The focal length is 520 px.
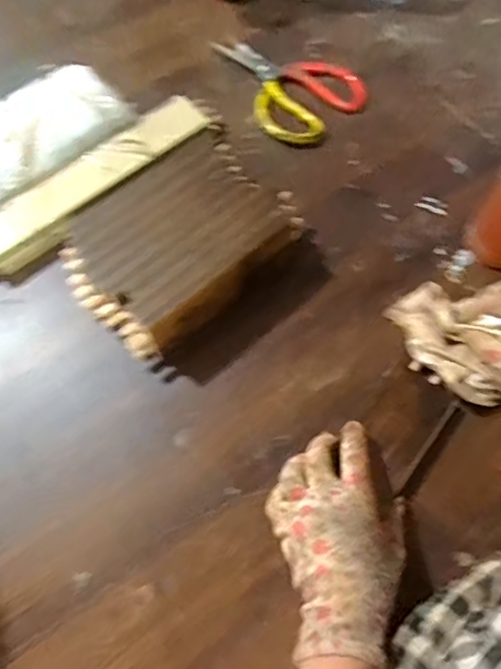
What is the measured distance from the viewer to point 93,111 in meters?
0.565

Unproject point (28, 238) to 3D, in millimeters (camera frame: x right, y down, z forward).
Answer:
(-225, -98, 531)

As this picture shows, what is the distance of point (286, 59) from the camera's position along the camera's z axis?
678 millimetres

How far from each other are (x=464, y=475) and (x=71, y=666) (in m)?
0.355

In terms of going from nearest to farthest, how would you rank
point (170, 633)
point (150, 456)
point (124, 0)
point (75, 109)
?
point (170, 633) → point (150, 456) → point (75, 109) → point (124, 0)

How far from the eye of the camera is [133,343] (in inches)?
18.58

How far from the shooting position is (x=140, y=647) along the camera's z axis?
0.402 metres

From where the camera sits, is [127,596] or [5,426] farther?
[5,426]

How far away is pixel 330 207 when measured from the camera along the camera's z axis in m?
0.582

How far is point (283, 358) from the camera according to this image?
504mm

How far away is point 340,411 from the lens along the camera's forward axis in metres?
0.473

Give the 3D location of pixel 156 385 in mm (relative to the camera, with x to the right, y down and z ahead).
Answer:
(-89, 48, 493)

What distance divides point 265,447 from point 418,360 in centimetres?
16.1

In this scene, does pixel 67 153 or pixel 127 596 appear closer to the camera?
pixel 127 596

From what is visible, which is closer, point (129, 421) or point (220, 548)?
point (220, 548)

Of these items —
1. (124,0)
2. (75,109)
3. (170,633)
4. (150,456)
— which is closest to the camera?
(170,633)

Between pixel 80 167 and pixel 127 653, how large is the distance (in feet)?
1.483

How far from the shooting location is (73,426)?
0.478 meters

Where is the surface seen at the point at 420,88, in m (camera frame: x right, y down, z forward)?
(0.208, -0.301, 0.640)

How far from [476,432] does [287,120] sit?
0.404 metres

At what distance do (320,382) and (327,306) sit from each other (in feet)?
0.270

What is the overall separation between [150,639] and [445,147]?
57.4cm

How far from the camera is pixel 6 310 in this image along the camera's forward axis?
0.533m
